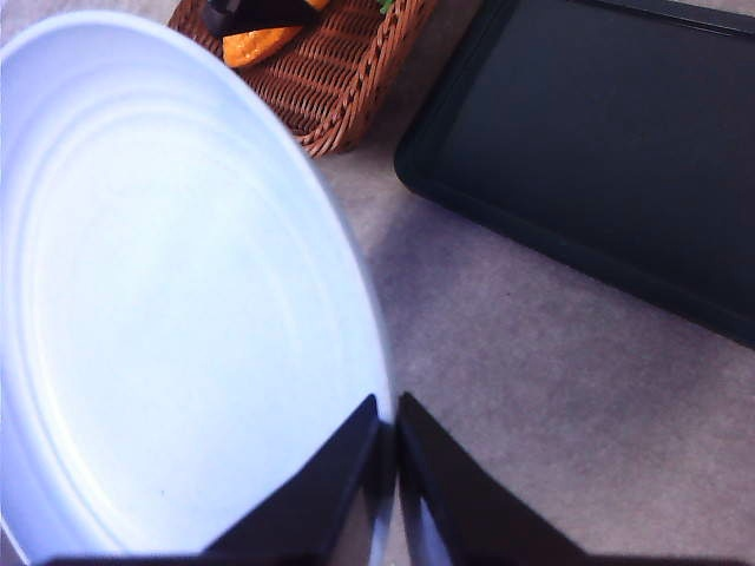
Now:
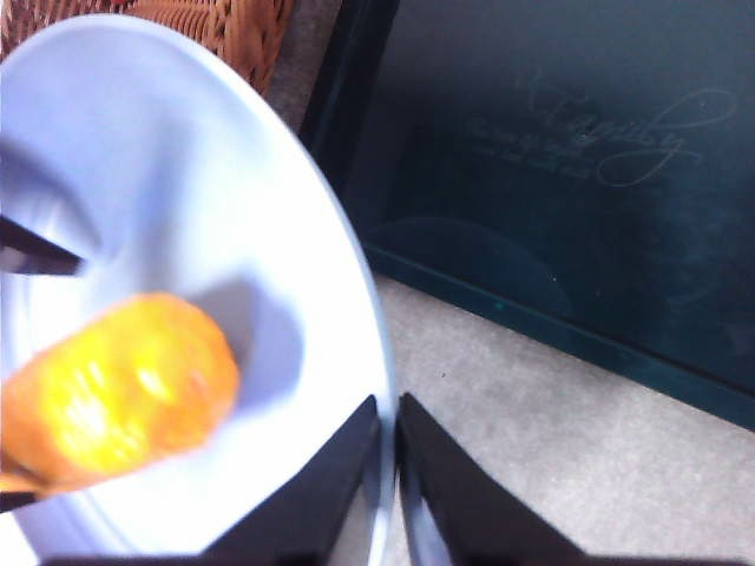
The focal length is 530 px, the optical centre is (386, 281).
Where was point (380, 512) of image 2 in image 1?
moved
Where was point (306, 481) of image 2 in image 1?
on the gripper
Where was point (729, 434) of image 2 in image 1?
[719, 343]
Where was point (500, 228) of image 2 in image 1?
[571, 192]
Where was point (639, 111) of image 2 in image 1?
[683, 125]
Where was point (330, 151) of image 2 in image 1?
[442, 125]
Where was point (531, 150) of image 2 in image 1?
[601, 141]
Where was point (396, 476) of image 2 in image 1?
on the gripper
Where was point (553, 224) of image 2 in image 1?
[611, 193]
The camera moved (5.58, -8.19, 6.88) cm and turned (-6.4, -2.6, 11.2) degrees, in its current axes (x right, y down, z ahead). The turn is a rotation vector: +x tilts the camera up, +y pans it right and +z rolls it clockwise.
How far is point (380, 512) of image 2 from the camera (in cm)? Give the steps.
Match in image 1: it moved, so can't triangulate
Estimated depth ≈ 10.8 cm
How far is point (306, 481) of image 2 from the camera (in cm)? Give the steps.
Match in image 1: it moves with the camera, so can't triangulate
Estimated depth ≈ 8.1 cm
